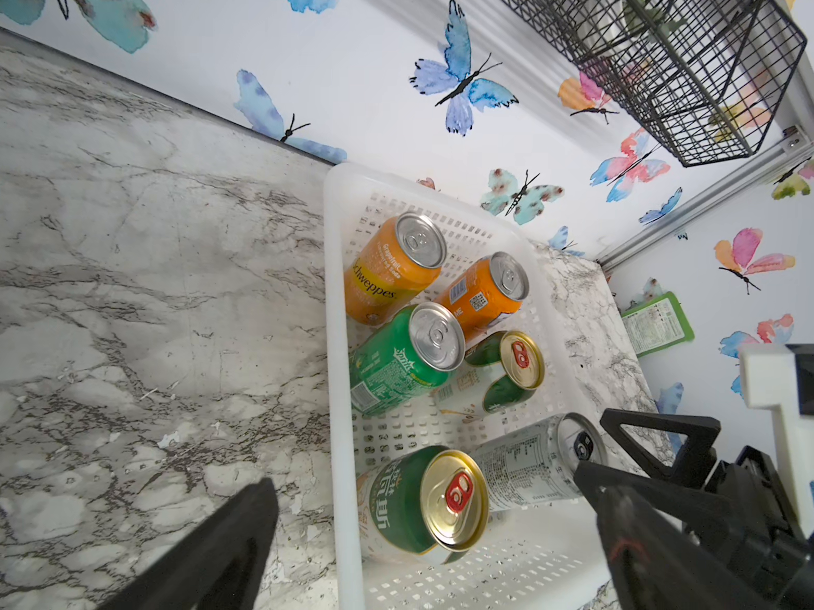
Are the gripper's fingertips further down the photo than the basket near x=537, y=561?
No.

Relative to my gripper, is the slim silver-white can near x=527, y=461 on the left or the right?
right

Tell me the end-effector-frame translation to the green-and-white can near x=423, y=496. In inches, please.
0.3 left, 3.8 down, 2.8 forward

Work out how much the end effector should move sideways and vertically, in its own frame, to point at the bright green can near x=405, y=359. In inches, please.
0.9 left, 2.3 down

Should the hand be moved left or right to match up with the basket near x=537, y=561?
right

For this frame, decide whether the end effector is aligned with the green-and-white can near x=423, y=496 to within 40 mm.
No.

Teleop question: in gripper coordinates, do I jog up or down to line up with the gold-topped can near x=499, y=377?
down

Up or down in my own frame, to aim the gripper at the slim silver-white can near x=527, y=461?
down

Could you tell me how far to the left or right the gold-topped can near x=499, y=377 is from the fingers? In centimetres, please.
5.4 right

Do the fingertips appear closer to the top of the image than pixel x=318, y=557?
Yes.

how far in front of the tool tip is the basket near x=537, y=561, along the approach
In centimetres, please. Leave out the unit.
11.2

